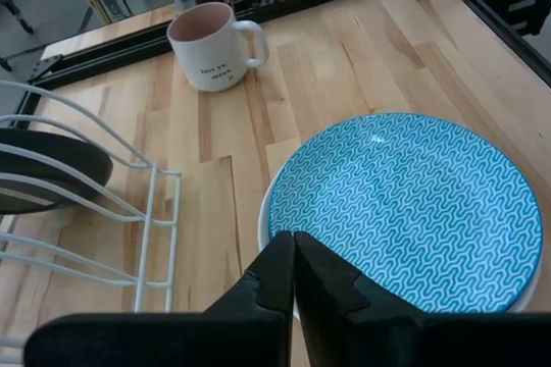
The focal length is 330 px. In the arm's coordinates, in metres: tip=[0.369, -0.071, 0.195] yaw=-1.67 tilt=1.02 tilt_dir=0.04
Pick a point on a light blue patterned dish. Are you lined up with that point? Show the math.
Light blue patterned dish: at (399, 188)
Where the gripper would land if lowered straight down: (334, 357)
Offset right in the image ≈ 0.080 m
Offset up in the image ≈ 0.134 m
Image right, in the arm's axes = (cos(yaw), sin(yaw)) = (cos(-1.67), sin(-1.67)) = (-0.099, -0.995)
Image up, in the arm's axes = (-sin(yaw), cos(yaw)) = (0.995, -0.099)
Move = offset right · image right + offset up · image up = 0.080 · (-0.099, -0.995) + 0.134 · (0.995, -0.099) = (0.125, -0.093) m
Target = tip + move = (0.369, -0.071) + (0.125, -0.093) = (0.494, -0.164) m
Length of the move = √(0.125² + (-0.093)²) = 0.156 m
Lined up (within 0.02 m)? 0.156 ≥ 0.02, so no
